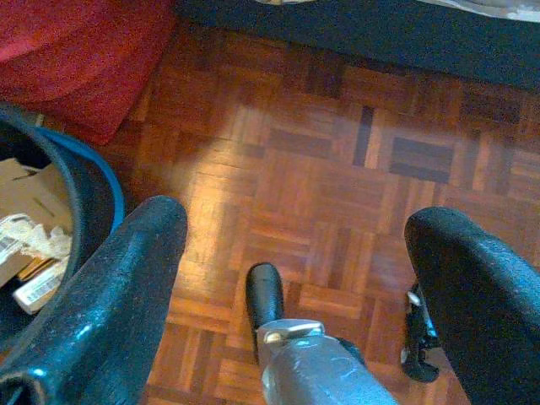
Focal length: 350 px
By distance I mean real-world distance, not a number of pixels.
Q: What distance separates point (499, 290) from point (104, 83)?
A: approximately 61.0 cm
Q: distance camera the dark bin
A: approximately 51.4 cm
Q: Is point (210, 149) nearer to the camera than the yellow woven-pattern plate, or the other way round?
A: not visible
